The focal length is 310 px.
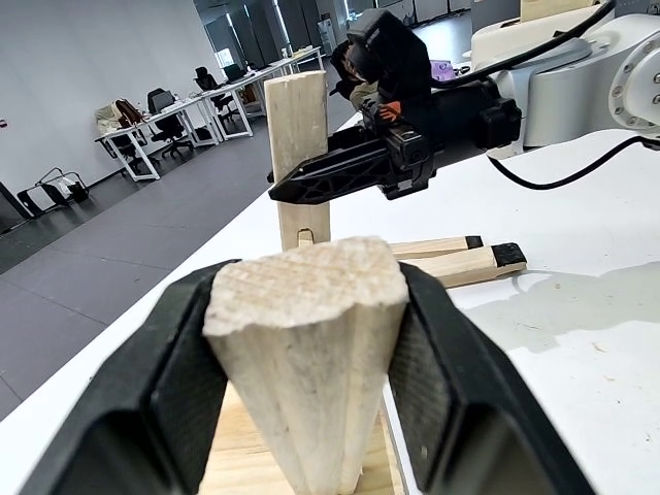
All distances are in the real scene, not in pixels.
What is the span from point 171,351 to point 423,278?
5.7 centimetres

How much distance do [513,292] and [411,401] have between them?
278 mm

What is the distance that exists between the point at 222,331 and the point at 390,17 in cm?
21.9

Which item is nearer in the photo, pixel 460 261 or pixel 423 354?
pixel 423 354

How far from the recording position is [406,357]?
0.072m

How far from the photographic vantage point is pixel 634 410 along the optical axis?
0.196 m

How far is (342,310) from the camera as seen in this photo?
0.212 feet

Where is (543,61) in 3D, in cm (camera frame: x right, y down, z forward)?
(14.1, -13.0, 20.3)

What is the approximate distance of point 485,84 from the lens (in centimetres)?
21.1

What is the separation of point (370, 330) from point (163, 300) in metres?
0.048

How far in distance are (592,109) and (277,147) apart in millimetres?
211

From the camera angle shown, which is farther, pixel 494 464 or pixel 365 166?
pixel 365 166

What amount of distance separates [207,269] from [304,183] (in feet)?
0.431

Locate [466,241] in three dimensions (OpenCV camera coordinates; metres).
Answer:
(0.157, -0.021, 0.352)

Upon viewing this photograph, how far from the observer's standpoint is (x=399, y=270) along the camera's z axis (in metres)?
0.073

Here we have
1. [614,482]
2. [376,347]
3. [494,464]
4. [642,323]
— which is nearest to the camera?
[494,464]

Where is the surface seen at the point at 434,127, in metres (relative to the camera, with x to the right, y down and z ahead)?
(0.070, -0.087, 0.204)

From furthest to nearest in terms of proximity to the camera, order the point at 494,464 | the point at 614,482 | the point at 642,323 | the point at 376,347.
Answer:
1. the point at 642,323
2. the point at 614,482
3. the point at 376,347
4. the point at 494,464

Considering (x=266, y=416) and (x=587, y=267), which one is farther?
(x=587, y=267)

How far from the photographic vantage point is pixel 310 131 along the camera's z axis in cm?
19.7

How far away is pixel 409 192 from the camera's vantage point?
0.227 meters

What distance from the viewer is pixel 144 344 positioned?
6.2 cm

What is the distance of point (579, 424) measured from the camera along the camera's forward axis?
201 millimetres
